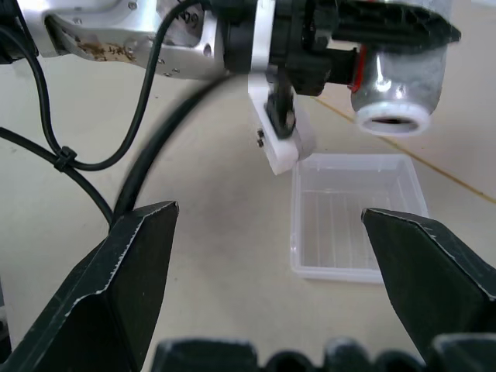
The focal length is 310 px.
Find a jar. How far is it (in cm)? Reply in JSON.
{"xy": [397, 84], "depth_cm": 15.3}
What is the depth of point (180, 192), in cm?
30.7
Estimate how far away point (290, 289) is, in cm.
23.5
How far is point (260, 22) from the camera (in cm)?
15.5
